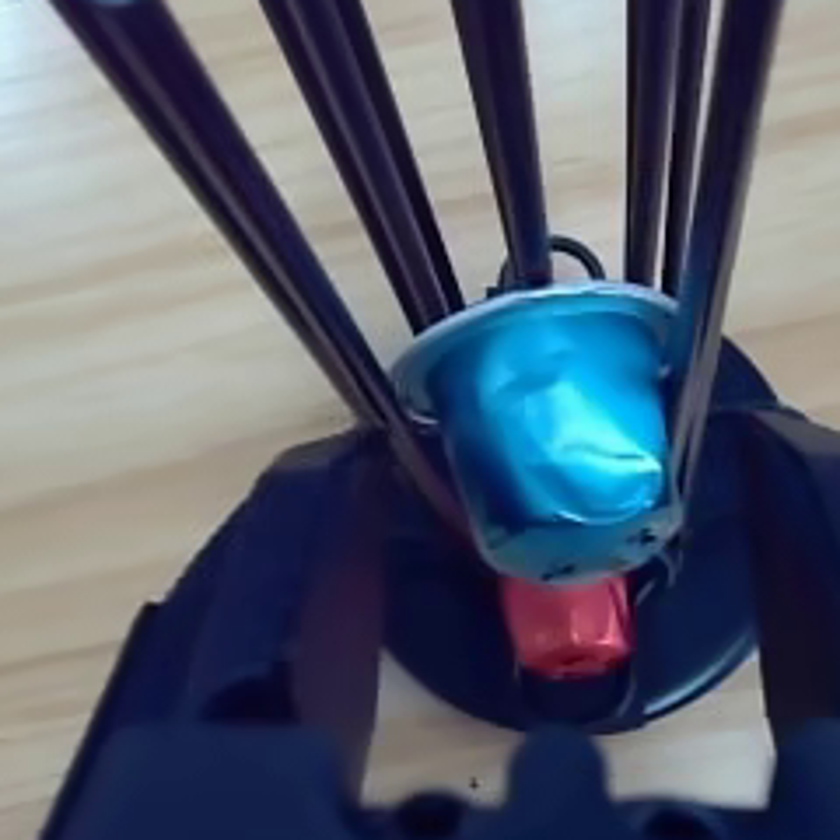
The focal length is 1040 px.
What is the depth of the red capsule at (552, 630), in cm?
20.6
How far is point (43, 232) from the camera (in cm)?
28.1
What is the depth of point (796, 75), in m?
0.28
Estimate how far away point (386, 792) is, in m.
0.24
